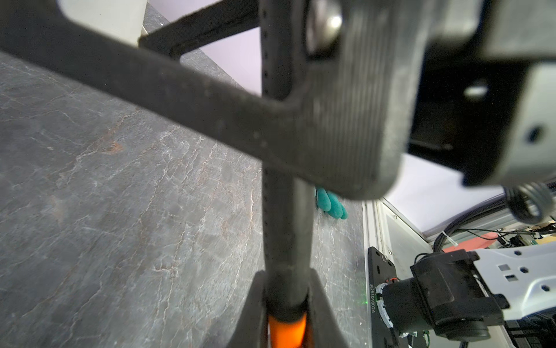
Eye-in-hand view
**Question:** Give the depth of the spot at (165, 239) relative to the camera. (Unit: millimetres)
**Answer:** about 198 millimetres

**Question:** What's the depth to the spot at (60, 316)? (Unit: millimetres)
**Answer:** about 135 millimetres

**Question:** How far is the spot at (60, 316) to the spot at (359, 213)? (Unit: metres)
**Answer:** about 0.46 metres

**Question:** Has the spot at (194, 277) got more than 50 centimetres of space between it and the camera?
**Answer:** no

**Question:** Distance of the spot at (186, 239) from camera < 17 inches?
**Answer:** yes

